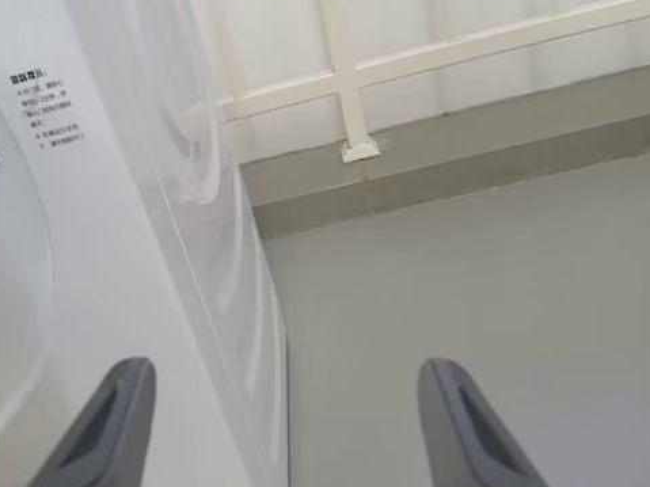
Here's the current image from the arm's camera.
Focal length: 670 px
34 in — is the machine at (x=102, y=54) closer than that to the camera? Yes
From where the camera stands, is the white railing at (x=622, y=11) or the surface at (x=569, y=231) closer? surface at (x=569, y=231)
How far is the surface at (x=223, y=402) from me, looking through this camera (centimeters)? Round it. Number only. 49
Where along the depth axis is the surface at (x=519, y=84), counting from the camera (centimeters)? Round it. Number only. 132
